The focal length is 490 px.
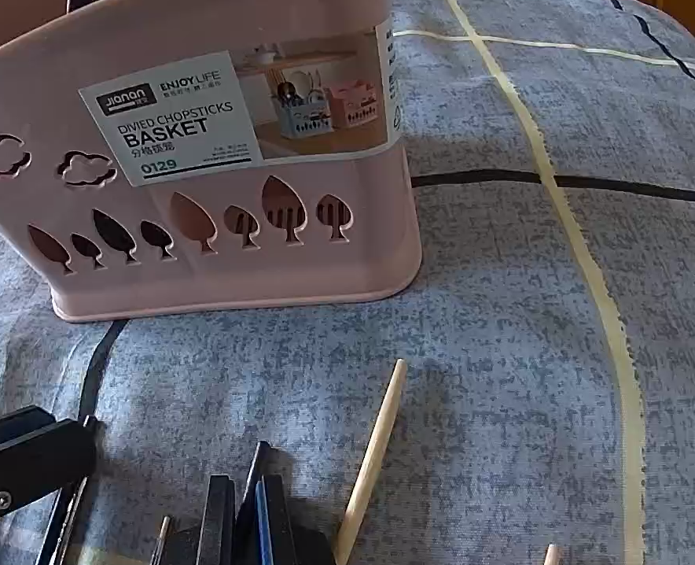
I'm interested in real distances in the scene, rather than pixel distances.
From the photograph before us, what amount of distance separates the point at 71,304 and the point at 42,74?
0.102m

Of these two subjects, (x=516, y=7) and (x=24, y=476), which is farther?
(x=516, y=7)

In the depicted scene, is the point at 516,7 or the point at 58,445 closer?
the point at 58,445

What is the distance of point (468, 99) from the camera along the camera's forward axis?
0.229m

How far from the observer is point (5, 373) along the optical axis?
15.2 cm

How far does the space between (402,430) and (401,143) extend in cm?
7.8

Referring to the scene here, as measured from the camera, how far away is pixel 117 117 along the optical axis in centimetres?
10.8

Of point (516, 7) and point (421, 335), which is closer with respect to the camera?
point (421, 335)

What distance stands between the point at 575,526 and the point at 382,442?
0.058m

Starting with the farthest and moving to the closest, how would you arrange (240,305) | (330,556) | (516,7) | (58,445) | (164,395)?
(516,7) > (240,305) > (164,395) > (58,445) > (330,556)

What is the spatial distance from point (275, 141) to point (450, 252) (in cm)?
7.6

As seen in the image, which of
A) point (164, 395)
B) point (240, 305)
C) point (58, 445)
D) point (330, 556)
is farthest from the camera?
point (240, 305)

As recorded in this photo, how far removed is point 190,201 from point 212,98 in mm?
37

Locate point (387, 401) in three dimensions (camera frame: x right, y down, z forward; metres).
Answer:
(0.011, 0.032, 0.131)

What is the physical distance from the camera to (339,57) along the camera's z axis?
0.100 m

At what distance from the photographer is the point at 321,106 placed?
11.1 centimetres

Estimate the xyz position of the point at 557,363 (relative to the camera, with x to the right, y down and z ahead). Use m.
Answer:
(0.063, 0.021, 0.133)

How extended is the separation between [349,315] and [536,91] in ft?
0.568

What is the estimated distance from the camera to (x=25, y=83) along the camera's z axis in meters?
0.094

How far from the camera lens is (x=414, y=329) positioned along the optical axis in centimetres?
14.7

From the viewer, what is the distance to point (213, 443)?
0.129m

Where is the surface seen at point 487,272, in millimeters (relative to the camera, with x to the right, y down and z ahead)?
(47, -5, 158)

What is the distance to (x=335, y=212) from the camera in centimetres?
14.0
